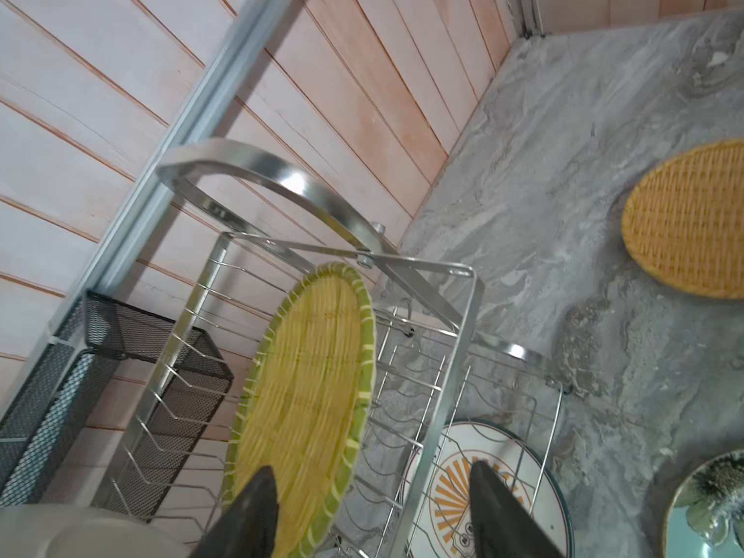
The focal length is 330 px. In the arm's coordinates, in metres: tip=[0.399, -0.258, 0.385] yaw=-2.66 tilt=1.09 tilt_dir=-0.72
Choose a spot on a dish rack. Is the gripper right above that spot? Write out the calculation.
Dish rack: at (450, 373)
Spot straight below the gripper: (563, 482)
Gap right in the picture ≈ 0.011 m (as if seen from straight overhead; perspective puts the point's pixel left of the landing spot)
Gap up in the picture ≈ 0.036 m
Picture right, in the arm's axes = (cos(yaw), sin(yaw)) = (cos(-2.66), sin(-2.66)) = (-0.886, -0.463)
Picture up, in the arm's axes = (-sin(yaw), cos(yaw)) = (0.463, -0.886)
Move = gap right × picture right + gap up × picture up = 0.011 × (-0.886, -0.463) + 0.036 × (0.463, -0.886) = (0.007, -0.037) m
Goal = tip + move = (0.399, -0.258) + (0.007, -0.037) = (0.406, -0.295) m
Distance to move = √(0.007² + (-0.037)²) = 0.038 m
Lined up (within 0.02 m)? 0.038 ≥ 0.02, so no
